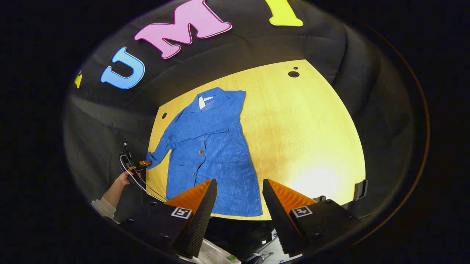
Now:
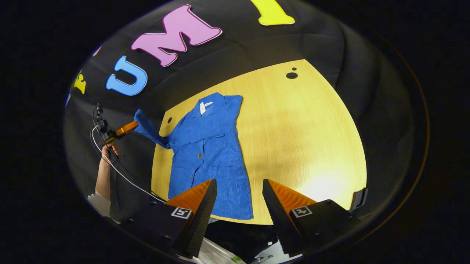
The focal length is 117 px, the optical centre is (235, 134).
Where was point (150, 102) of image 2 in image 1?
[145, 96]
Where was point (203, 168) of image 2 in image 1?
[206, 165]
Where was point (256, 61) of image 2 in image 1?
[259, 58]
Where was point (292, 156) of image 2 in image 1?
[298, 150]
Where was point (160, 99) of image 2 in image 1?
[155, 94]
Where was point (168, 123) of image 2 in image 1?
[163, 118]
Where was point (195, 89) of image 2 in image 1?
[194, 83]
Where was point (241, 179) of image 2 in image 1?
[248, 175]
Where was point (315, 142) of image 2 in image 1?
[318, 137]
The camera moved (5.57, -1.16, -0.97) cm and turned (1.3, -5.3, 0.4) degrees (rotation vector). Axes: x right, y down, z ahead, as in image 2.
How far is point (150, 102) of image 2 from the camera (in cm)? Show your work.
Match in image 1: (145, 96)
Lens distortion: too large to triangulate
Estimated depth ≈ 66.2 cm
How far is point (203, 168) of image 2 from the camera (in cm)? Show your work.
Match in image 1: (206, 165)
Lens distortion: too large to triangulate
Estimated depth ≈ 42.2 cm
